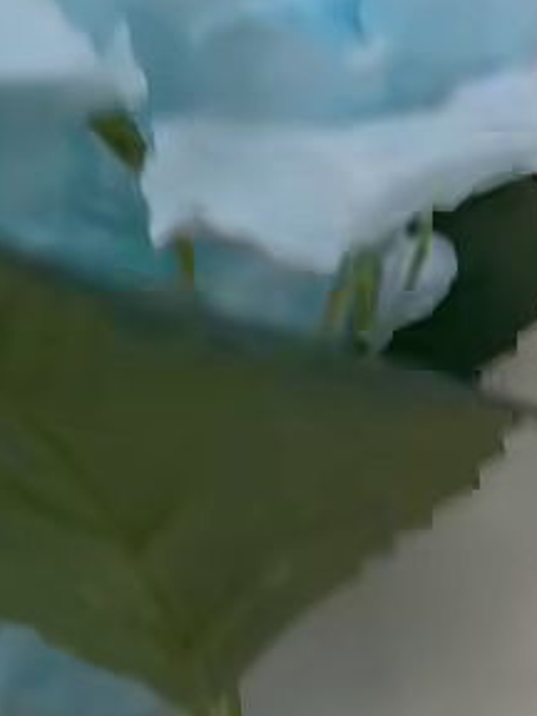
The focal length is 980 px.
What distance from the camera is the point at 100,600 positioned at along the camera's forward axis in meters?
0.110

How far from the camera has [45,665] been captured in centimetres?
17.6

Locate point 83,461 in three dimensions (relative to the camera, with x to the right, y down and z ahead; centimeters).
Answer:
(-1.7, 1.0, 9.2)

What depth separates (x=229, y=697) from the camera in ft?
0.399

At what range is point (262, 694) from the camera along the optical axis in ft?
0.538

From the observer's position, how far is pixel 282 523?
0.331 feet

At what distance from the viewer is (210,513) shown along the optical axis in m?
0.098

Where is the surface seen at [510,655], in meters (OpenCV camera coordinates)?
(0.040, 0.049, 0.155)

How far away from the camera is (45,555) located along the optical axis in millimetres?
105

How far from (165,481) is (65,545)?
16 millimetres

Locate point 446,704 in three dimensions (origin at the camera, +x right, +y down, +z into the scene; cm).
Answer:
(2.9, 5.8, 15.5)

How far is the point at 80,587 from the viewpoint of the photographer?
109 mm

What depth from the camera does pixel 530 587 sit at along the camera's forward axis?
0.158m
